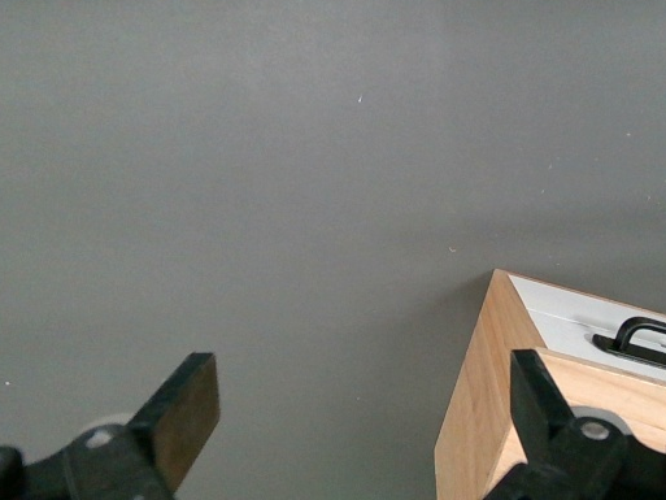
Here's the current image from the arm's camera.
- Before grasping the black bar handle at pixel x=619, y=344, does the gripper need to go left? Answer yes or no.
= no
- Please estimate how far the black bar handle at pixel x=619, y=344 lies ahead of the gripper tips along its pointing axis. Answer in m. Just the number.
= 0.268
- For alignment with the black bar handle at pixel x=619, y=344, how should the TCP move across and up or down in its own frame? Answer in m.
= right: 0.205 and down: 0.094
